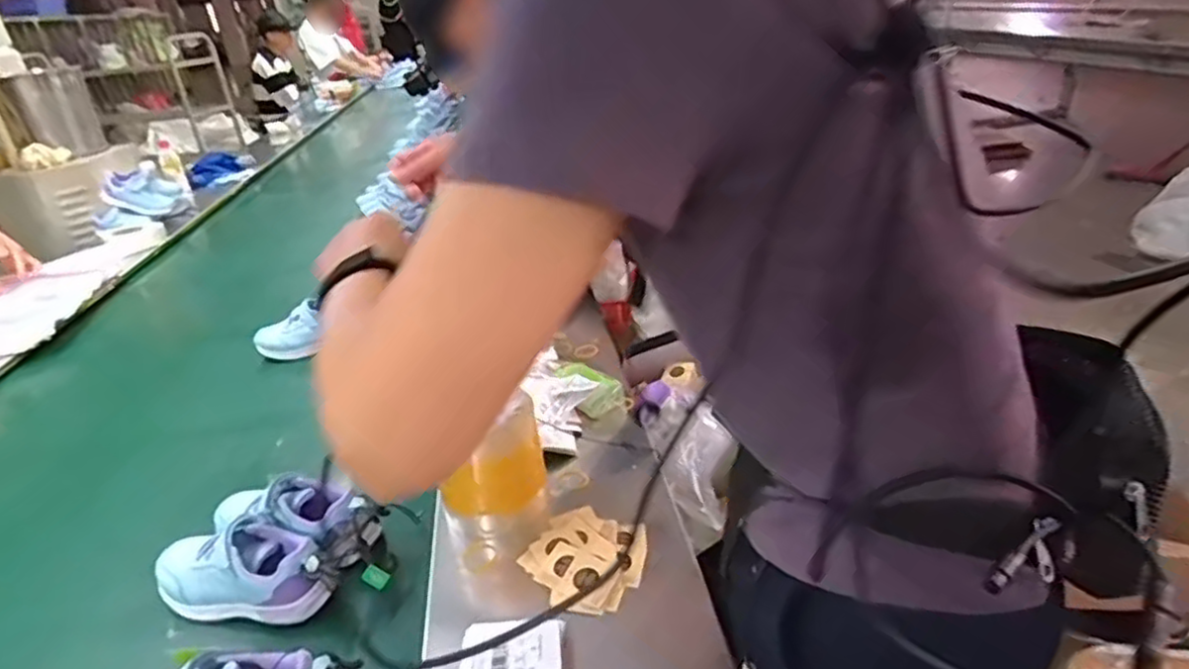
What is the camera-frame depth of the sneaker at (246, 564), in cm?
65.6
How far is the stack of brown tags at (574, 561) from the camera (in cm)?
64.4
